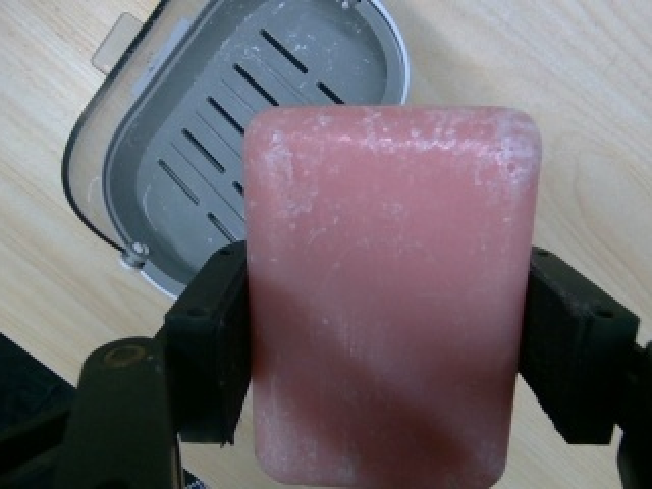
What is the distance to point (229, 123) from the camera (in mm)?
173

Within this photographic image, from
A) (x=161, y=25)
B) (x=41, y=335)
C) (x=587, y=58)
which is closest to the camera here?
(x=161, y=25)

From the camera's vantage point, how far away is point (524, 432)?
0.23 meters

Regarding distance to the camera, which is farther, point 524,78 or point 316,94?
point 524,78

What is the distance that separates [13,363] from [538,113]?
322 mm

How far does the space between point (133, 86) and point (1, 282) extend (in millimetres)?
138

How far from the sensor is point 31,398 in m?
0.28

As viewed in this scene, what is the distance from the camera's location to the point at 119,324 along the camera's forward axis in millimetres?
231

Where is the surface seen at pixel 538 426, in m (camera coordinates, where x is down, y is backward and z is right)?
(0.094, -0.223, 0.110)

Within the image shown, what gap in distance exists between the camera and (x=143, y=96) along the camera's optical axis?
0.17 meters

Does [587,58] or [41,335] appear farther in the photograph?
[41,335]

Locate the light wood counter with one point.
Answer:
(644,133)

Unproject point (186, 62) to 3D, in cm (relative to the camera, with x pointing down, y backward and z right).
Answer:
(-6.9, -16.8, -5.2)

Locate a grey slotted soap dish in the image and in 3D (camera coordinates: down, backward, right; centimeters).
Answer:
(216, 113), at (-5.1, -17.4, -4.2)

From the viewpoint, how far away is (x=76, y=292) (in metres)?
0.23

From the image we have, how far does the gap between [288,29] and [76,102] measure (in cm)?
11.0

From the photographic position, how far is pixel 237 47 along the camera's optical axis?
0.17m

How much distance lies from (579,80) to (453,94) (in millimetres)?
54

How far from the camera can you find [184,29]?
0.534 feet
